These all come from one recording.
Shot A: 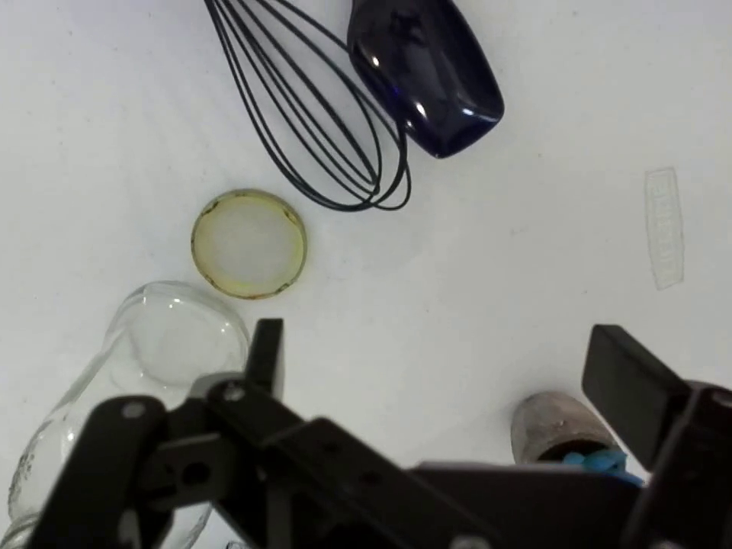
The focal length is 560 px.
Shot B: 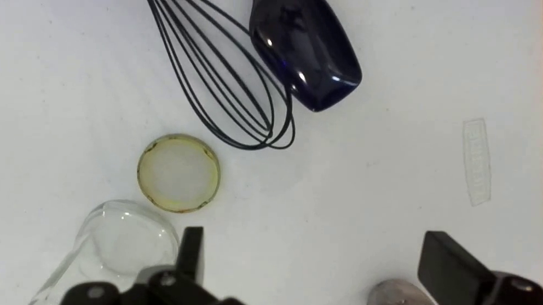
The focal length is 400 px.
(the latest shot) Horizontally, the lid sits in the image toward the left.
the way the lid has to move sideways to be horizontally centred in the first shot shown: right.
